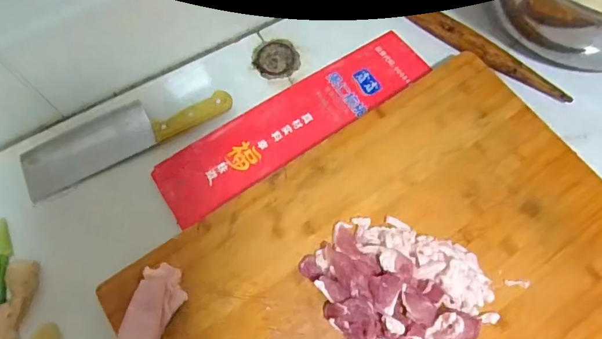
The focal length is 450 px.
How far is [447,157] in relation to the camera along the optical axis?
1.859 ft

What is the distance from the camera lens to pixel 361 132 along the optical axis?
58.0 cm

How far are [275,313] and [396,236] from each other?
0.529 feet

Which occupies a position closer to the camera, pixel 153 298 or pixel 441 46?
pixel 153 298

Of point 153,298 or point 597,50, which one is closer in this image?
point 153,298

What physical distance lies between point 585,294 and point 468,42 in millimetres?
358

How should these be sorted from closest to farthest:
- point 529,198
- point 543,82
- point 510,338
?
point 510,338 < point 529,198 < point 543,82

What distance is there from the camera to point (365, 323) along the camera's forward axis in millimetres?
477

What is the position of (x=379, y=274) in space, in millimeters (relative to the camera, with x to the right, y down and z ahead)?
(84, 113, 486)

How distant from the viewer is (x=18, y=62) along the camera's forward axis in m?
0.553

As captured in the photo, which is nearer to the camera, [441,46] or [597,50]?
[597,50]

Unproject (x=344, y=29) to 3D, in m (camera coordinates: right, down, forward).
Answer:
(0.065, -0.212, 0.685)

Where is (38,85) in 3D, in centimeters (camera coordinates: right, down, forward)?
(-33.9, -10.8, 58.4)

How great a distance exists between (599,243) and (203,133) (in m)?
0.502

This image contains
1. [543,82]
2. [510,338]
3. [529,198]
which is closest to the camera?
[510,338]

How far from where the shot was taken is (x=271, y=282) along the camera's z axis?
51.8 cm

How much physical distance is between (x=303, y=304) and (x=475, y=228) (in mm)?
220

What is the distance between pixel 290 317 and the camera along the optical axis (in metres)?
0.503

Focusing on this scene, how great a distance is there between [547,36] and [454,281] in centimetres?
36.3

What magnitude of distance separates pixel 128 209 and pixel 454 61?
0.478 metres

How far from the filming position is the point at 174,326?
0.496 metres

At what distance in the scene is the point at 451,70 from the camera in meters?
0.610

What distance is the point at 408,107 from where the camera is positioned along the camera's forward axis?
0.591 meters
